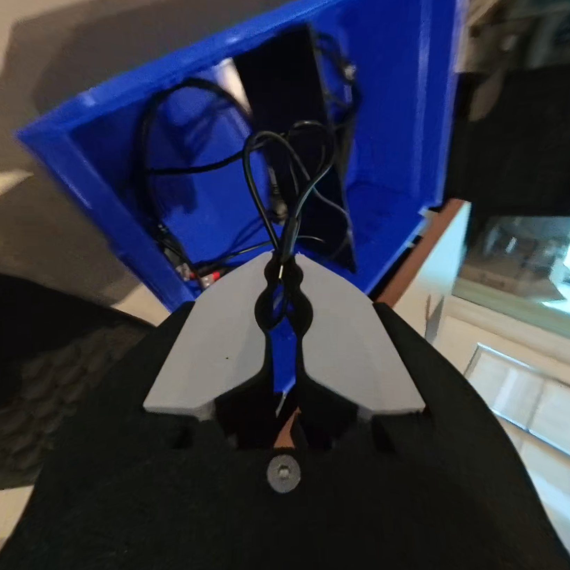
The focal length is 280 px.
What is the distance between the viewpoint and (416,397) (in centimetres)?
6.5

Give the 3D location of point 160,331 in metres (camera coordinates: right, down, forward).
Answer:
(-0.037, 0.014, 0.083)

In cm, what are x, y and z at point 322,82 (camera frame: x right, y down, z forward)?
(2.3, -12.4, 16.9)

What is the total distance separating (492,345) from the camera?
11.721 feet

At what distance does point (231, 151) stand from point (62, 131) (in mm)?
139

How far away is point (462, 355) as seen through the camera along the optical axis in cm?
359.8

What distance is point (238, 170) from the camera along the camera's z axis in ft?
0.78

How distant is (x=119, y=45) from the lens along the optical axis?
6.14 inches

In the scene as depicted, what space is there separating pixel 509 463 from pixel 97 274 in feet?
0.73

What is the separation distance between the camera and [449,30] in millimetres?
218

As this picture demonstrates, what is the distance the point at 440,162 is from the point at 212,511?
0.35 m

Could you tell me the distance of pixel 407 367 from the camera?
0.07 m

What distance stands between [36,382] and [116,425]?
16.7cm

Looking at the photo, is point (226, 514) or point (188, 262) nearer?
point (226, 514)

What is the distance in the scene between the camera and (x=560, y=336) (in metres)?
3.13

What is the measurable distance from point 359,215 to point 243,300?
0.902 ft

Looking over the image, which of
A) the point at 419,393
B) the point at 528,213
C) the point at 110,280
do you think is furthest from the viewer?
the point at 528,213

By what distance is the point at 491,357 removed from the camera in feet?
11.70

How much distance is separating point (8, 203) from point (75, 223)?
31mm

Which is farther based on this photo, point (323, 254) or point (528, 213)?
point (528, 213)

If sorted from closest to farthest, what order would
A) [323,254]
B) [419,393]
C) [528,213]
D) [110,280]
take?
[419,393]
[110,280]
[323,254]
[528,213]

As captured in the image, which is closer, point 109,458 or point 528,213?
point 109,458

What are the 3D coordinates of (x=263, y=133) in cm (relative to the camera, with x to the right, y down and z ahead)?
(-1.2, -8.3, 15.1)
